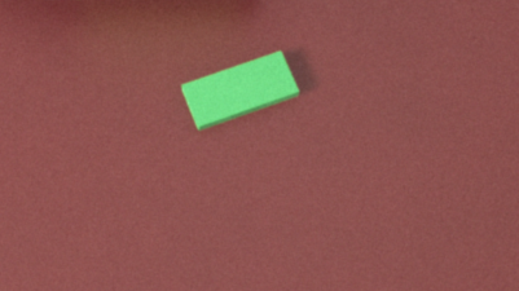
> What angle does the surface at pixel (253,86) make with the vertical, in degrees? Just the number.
90
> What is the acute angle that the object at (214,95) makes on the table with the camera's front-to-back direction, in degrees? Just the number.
66
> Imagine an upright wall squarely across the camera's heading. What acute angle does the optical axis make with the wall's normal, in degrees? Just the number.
68
